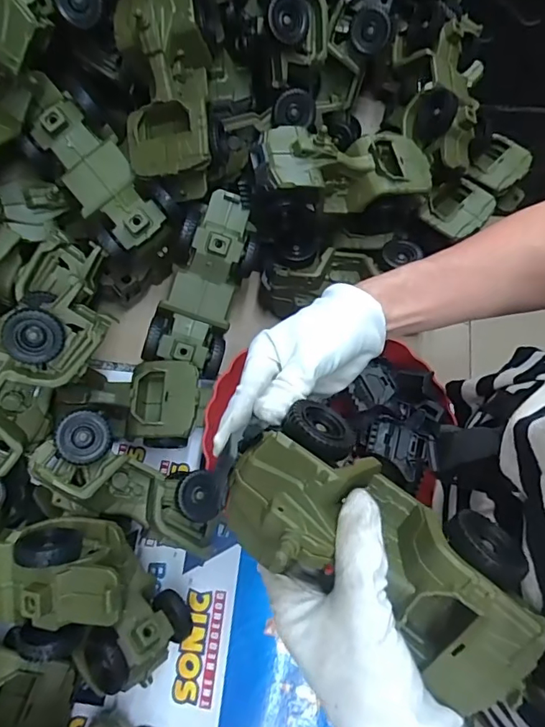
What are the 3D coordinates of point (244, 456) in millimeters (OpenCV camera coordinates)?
(-16, 53, 286)

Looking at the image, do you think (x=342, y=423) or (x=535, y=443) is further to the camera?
(x=342, y=423)

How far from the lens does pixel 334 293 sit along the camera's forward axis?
35.3cm

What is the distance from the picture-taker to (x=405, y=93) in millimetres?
580

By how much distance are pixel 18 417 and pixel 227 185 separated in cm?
33.0

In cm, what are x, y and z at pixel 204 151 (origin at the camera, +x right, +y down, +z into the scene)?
(-6.1, -19.0, 44.6)

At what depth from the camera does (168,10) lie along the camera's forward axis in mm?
440

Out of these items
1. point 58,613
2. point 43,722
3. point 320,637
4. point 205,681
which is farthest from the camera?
point 205,681

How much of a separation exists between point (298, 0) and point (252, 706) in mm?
658

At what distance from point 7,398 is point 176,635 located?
25.3 centimetres

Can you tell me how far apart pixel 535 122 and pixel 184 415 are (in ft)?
3.677

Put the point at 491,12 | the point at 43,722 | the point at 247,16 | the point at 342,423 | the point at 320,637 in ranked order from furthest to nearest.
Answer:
the point at 491,12, the point at 247,16, the point at 43,722, the point at 342,423, the point at 320,637

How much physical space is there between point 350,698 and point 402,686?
0.026m

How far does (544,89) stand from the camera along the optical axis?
106.7 centimetres

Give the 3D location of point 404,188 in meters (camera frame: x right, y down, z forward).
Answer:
(0.130, -0.172, 0.488)

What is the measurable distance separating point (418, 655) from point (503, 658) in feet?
0.149

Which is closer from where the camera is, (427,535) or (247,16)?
(427,535)

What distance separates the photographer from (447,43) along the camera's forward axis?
1.808 ft

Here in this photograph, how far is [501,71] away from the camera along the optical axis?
1.036 meters

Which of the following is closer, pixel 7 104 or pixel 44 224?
pixel 7 104

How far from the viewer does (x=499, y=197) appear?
1.883 feet

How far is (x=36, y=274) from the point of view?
45.5 cm

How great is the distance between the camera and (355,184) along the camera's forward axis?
50.4cm
